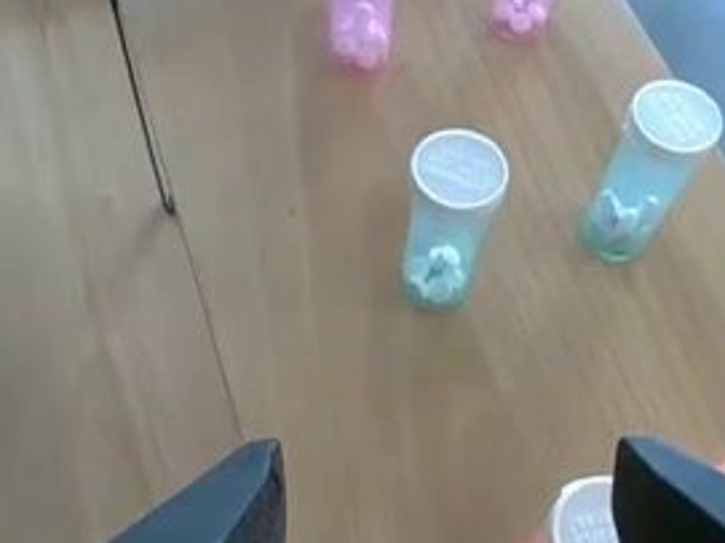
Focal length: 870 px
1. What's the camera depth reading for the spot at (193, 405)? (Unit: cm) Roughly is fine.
42 centimeters
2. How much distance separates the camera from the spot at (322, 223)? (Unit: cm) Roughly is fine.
30 centimeters
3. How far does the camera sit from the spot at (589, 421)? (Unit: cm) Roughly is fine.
27 centimeters
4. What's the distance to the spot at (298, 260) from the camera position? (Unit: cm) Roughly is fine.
29 centimeters
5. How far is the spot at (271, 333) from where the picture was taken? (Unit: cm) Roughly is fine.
28 centimeters
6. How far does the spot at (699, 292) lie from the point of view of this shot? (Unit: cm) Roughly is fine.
29 centimeters
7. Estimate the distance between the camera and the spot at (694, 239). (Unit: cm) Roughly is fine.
30 centimeters
